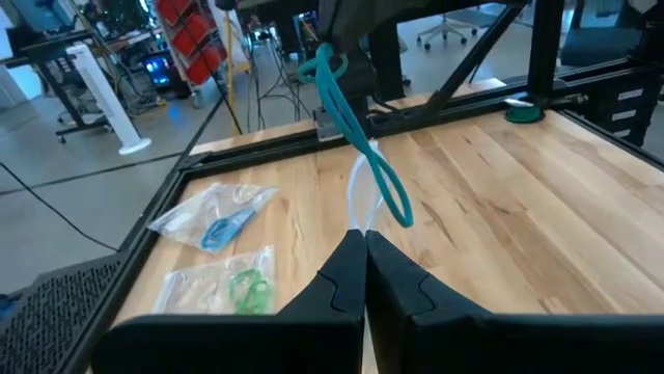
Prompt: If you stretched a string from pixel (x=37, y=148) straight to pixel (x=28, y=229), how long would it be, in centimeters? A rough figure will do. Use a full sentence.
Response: Pixel (x=37, y=148) and pixel (x=28, y=229) sit about 219cm from each other.

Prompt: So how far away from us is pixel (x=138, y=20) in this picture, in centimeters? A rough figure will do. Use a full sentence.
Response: Looking through the camera, pixel (x=138, y=20) is about 410cm away.

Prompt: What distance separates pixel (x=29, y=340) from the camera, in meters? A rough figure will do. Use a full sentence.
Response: The camera sees pixel (x=29, y=340) at a depth of 0.62m.

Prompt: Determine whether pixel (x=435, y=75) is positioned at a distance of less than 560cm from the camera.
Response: yes

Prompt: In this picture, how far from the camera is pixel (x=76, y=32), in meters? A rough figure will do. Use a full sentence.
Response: In camera coordinates, pixel (x=76, y=32) has a depth of 3.28m.

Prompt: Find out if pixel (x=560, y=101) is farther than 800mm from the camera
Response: no

